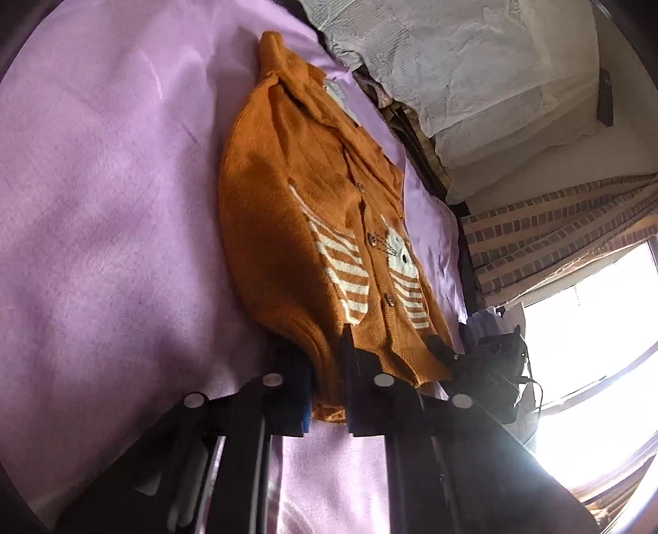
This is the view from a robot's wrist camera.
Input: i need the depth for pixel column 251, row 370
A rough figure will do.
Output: 9 cm.
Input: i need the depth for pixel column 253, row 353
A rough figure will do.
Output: 10 cm.
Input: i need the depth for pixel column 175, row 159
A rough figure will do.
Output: 9 cm.
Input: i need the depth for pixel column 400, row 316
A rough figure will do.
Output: 21 cm.
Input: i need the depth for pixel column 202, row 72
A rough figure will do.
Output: 12 cm.
